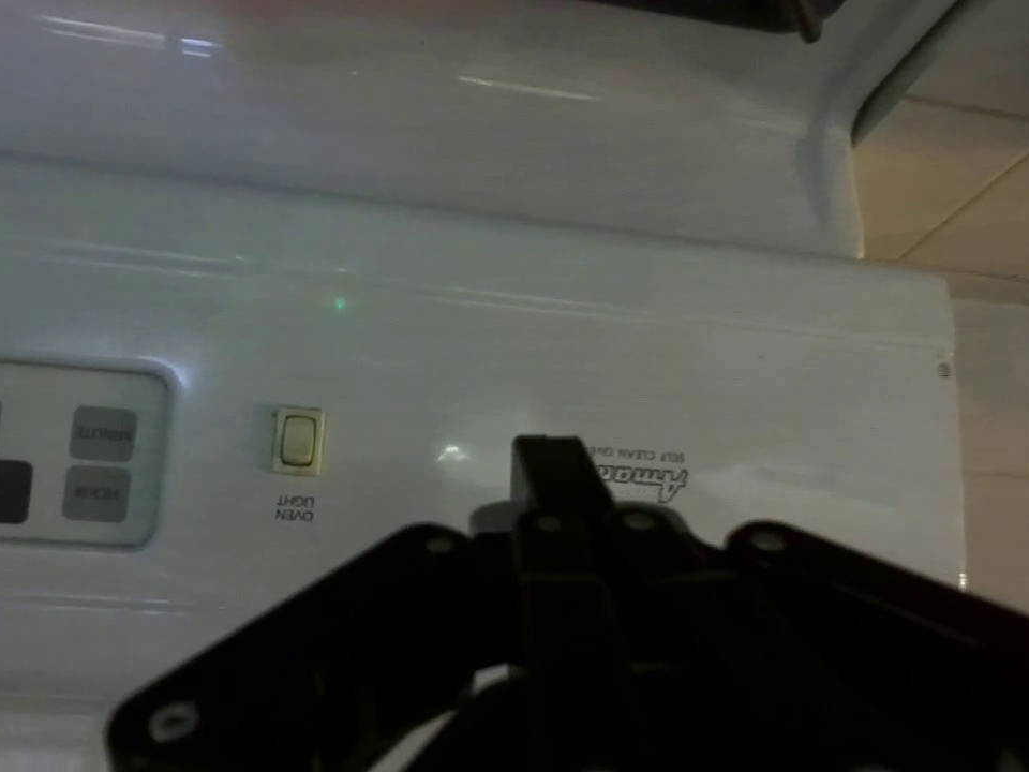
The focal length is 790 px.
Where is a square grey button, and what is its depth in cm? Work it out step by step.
Pixel: (94, 484)
Endpoints: (65, 491), (128, 496)
Apparent size = sqrt((128 - 65)**2 + (496 - 491)**2) = 63 px
Actual size ~ 1.9 cm
Depth = focal length * actual size / apparent size = 790 * 1.9 / 63 = 23.8 cm
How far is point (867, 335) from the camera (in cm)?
28.1
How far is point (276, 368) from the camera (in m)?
0.248
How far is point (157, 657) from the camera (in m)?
0.234
